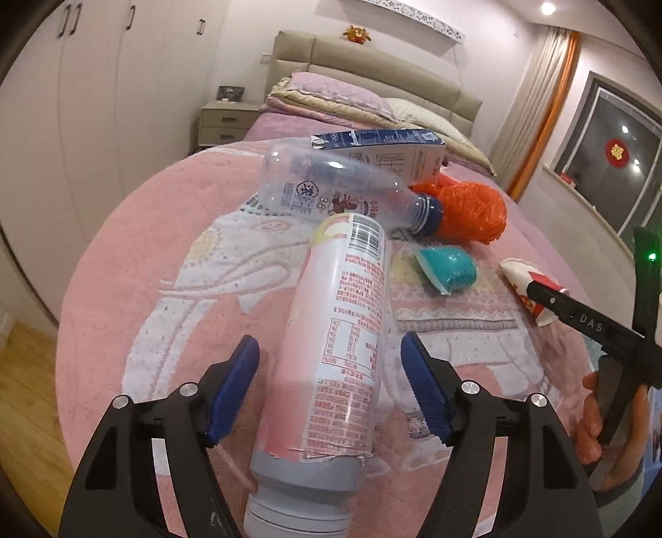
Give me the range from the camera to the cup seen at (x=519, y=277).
8.6 in
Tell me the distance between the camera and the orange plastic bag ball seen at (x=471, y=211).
9.0 in
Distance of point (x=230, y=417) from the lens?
3.0 in
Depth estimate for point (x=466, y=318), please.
7.4 in
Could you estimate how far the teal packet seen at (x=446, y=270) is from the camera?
7.6 in
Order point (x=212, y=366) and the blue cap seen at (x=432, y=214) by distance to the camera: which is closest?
point (x=212, y=366)
